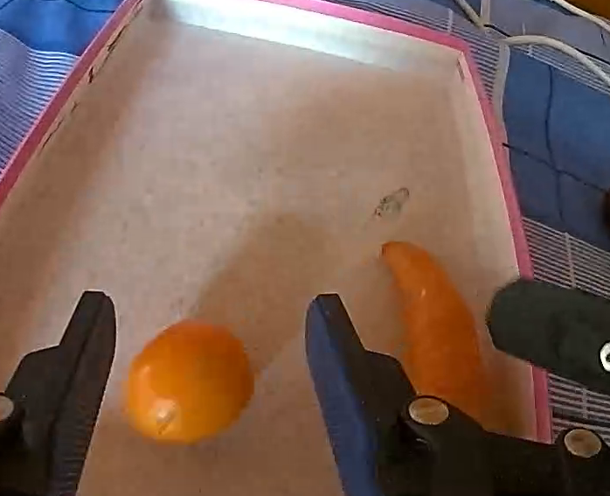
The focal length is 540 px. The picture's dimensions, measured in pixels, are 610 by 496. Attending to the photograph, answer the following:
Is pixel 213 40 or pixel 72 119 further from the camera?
pixel 213 40

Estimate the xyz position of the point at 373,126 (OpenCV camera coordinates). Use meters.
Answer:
(0.035, -0.059, 0.261)

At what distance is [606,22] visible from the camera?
1.423 feet

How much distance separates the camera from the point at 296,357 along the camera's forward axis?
0.18 metres

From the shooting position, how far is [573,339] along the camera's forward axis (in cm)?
10.6

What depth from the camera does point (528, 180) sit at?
27.5 cm

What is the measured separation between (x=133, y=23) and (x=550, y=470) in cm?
26.3

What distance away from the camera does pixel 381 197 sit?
0.23 m

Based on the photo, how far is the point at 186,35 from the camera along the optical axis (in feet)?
0.90

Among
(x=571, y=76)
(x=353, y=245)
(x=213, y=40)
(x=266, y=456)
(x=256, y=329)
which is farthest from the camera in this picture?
(x=571, y=76)

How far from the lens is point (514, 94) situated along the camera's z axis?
1.022 feet

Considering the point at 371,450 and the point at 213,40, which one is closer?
the point at 371,450

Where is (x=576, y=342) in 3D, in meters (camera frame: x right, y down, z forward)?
(0.059, 0.022, 0.105)

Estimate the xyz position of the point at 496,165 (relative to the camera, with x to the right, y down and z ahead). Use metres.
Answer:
(0.085, -0.033, 0.224)

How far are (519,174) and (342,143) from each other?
0.343 ft

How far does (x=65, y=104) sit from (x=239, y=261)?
0.09 metres

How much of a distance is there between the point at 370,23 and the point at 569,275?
16.8 cm

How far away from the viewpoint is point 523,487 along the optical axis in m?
0.07

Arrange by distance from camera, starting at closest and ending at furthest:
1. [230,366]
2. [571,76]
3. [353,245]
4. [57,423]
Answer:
[57,423] → [230,366] → [353,245] → [571,76]

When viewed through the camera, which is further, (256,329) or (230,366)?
(256,329)

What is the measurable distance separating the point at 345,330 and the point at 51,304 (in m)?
0.11

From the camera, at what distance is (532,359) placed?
0.12 metres

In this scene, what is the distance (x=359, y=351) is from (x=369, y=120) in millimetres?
181
